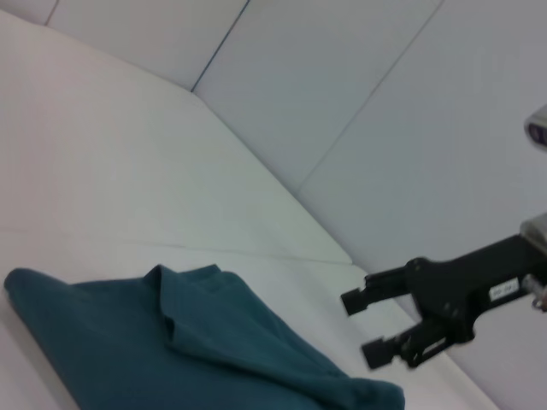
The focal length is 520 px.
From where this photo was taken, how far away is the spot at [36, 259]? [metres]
about 0.409 m
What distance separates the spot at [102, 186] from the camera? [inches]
about 22.7 in
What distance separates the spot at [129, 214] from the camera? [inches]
about 22.0 in
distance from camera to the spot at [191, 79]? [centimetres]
about 120.8 cm
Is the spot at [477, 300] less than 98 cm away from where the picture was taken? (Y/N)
Y
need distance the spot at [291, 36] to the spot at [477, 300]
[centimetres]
about 77.3 cm
